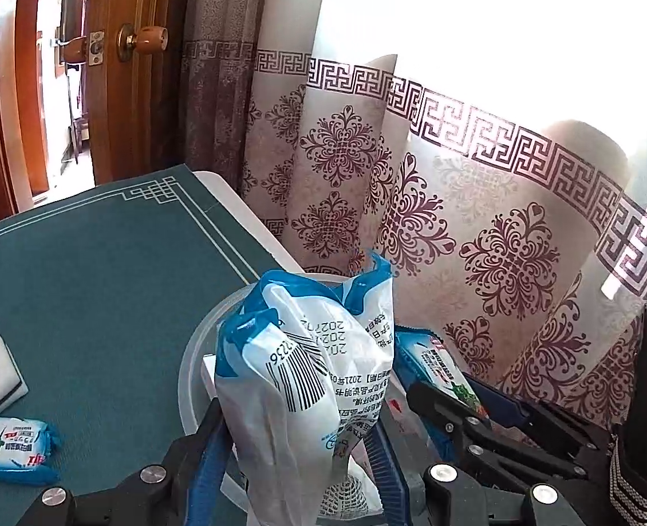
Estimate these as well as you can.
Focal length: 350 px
[request] Which of the spot at pixel (351, 357) and the spot at pixel (16, 247) is the camera farther from? Answer in a sentence.
[reply] For the spot at pixel (351, 357) versus the spot at pixel (16, 247), the deeper object is the spot at pixel (16, 247).
[request] Which of the spot at pixel (359, 151) and the spot at pixel (169, 376) is the camera farther from? Answer in a sentence.
[reply] For the spot at pixel (359, 151) versus the spot at pixel (169, 376), the deeper object is the spot at pixel (359, 151).
[request] Which of the spot at pixel (201, 497) and the spot at pixel (318, 241) is the camera farther from? Answer in a sentence.
[reply] For the spot at pixel (201, 497) versus the spot at pixel (318, 241), the deeper object is the spot at pixel (318, 241).
[request] Tell me how far into the scene the spot at pixel (87, 520) sits, measured from the camera. Answer in a sentence.
[reply] The distance from the camera to the spot at pixel (87, 520) comes out to 5.1 cm.
[request] Let me check the distance from the spot at pixel (169, 376) to the spot at pixel (359, 151). Answer in a sentence.
[reply] A string stretched from the spot at pixel (169, 376) to the spot at pixel (359, 151) would measure 46.5 cm.
[request] Distance, the spot at pixel (351, 357) to the spot at pixel (318, 241)? Answer in a sentence.
[reply] A straight line from the spot at pixel (351, 357) to the spot at pixel (318, 241) would be 57.1 cm long.
[request] Kindly provide the distance between the spot at pixel (87, 520) and the spot at pixel (201, 497). Answer in a sentence.
[reply] Measured point to point, the spot at pixel (87, 520) and the spot at pixel (201, 497) are 3.0 cm apart.
